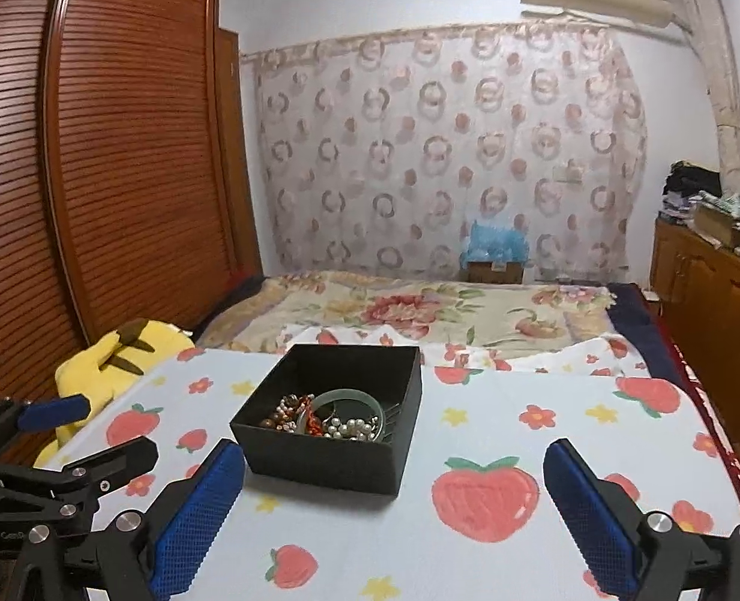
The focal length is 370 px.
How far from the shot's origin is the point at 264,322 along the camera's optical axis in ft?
3.84

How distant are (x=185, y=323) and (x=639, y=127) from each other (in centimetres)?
239.5

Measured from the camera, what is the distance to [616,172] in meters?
1.64

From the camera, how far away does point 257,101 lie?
6.943 ft

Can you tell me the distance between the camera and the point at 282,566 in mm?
193

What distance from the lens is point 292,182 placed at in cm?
226.6

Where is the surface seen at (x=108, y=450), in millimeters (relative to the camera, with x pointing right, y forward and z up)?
(-123, 129, -64)

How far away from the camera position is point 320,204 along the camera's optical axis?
2.27m

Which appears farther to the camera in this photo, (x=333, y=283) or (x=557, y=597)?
(x=333, y=283)

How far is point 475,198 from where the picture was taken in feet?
6.60

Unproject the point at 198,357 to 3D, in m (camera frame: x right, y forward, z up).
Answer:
(-0.251, 0.494, -0.078)

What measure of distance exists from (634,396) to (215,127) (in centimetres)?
149.3

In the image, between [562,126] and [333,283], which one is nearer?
[333,283]

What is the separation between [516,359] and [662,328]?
0.62 meters

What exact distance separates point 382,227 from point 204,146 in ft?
4.04

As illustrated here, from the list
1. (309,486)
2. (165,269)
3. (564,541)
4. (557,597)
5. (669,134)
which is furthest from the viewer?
(669,134)

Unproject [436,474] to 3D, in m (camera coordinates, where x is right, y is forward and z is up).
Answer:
(0.051, 0.259, -0.133)

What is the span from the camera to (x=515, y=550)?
183 millimetres

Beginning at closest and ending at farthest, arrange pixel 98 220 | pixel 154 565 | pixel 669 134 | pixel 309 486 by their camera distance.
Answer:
1. pixel 154 565
2. pixel 309 486
3. pixel 98 220
4. pixel 669 134

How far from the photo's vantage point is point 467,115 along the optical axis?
1.84m

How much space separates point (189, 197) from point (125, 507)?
1.15 metres

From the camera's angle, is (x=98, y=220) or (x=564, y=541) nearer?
(x=564, y=541)

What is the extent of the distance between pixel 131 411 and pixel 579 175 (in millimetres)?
2158
